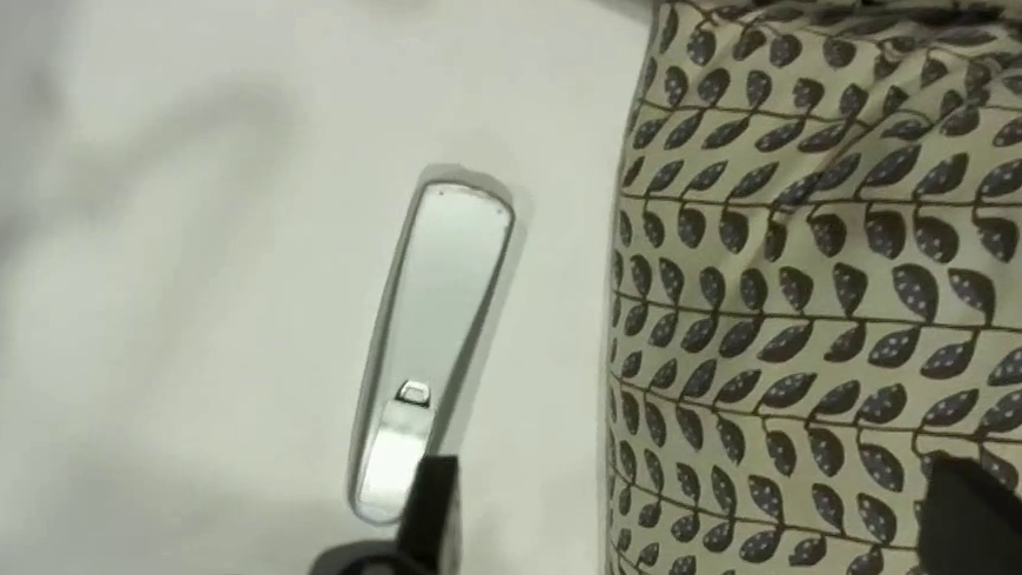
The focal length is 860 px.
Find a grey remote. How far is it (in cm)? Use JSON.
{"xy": [430, 336], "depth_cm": 41.3}
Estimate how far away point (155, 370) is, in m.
0.397
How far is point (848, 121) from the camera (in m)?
0.343
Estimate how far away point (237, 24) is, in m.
0.368
